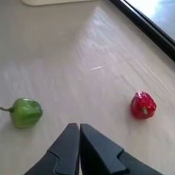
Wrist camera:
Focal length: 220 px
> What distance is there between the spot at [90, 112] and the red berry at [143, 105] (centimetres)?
about 6.5 cm
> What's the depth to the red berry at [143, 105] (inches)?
about 11.0 in
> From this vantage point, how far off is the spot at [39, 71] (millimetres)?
about 301 mm
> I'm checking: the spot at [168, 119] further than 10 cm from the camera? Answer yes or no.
yes
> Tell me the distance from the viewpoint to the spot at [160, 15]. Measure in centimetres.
about 240.9 cm
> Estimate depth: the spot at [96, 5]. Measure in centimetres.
about 46.2 cm
